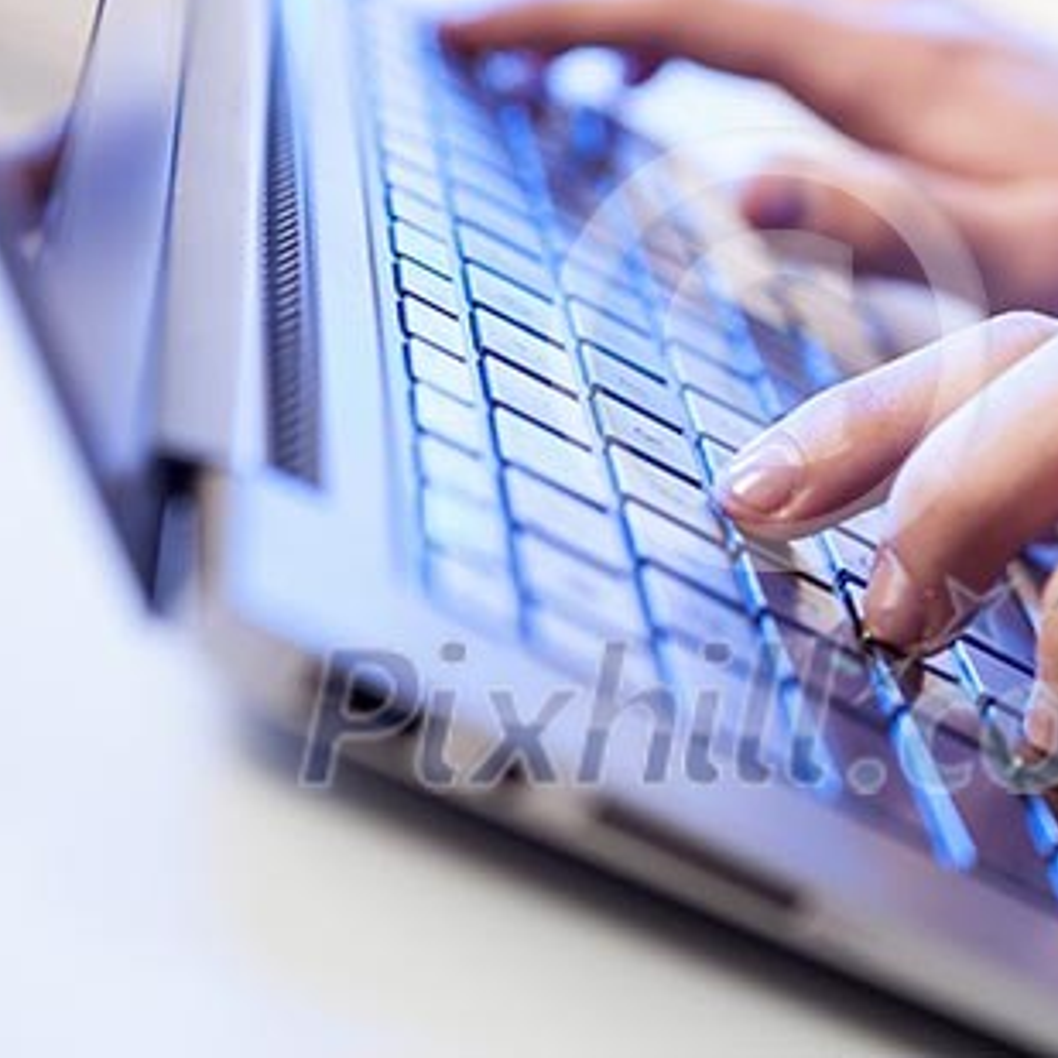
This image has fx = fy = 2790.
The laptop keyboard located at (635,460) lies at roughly 41.8 cm from the camera.
